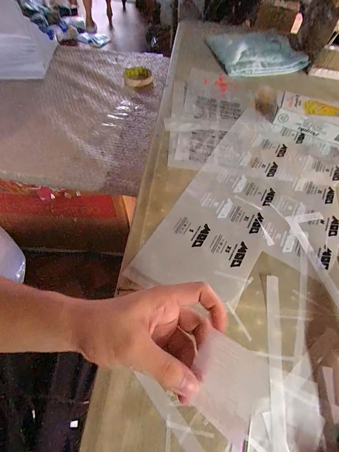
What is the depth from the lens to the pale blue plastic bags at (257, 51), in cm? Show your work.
Edges: (216, 60), (305, 54)
True size across the line of sight ≈ 24.3 cm
Apparent size = sqrt((305 - 216)^2 + (60 - 54)^2) = 89 px
Focal length ≈ 230 px
Depth = focal length * true size / apparent size = 230 * 24.3 / 89 = 62.8 cm
